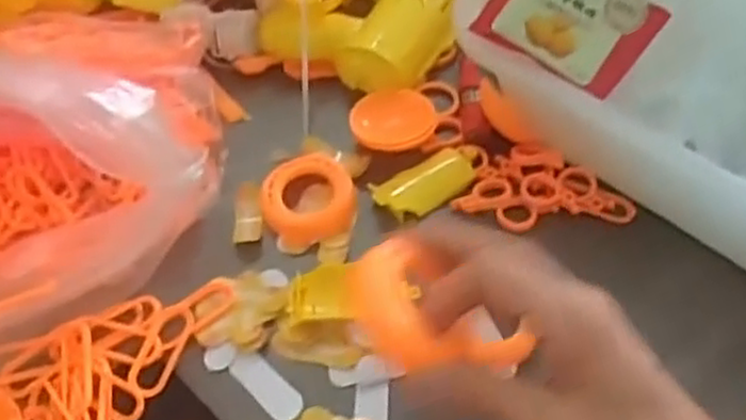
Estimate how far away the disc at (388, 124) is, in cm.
50.8
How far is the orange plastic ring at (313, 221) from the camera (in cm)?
48.4
